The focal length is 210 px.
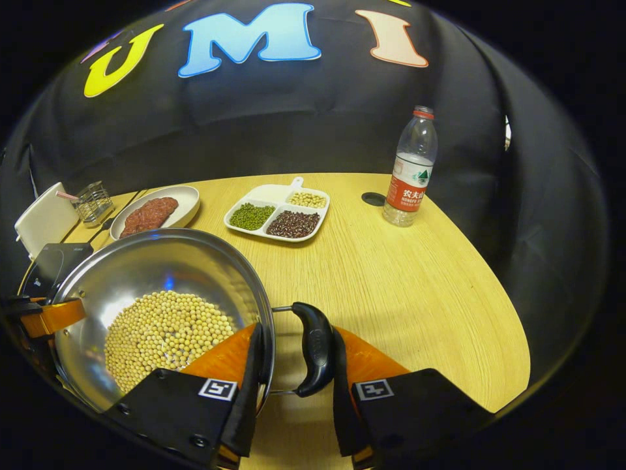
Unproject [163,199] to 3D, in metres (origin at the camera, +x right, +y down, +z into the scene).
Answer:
(-0.316, -0.090, 0.361)

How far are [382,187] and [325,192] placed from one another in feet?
0.486

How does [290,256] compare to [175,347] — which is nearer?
[175,347]

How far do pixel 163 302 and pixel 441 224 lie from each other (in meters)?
0.470

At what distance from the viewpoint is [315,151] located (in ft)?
1.635

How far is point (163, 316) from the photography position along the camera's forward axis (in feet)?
0.567

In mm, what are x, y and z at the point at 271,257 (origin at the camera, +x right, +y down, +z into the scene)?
(-57, 35, 281)

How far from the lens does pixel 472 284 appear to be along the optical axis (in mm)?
236

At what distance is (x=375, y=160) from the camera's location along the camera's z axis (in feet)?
1.731

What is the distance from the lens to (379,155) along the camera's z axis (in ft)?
1.693

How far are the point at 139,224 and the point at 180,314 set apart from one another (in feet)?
0.815

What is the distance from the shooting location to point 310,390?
8.5cm

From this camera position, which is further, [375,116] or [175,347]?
[375,116]

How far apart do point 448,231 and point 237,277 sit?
0.369 meters

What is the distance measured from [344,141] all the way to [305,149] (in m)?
0.104

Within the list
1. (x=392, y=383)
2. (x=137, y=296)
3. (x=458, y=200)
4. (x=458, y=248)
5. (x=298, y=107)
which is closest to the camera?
(x=392, y=383)

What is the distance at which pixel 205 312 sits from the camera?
18.8cm

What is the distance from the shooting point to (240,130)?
1.435ft

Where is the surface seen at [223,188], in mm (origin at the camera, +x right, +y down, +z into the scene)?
(-212, -126, 457)

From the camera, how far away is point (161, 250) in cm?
19.9

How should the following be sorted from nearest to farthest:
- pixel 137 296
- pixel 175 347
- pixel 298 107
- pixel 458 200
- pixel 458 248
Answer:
pixel 175 347, pixel 137 296, pixel 458 248, pixel 298 107, pixel 458 200

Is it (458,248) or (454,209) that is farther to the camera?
(454,209)

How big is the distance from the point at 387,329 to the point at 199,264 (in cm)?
22.0
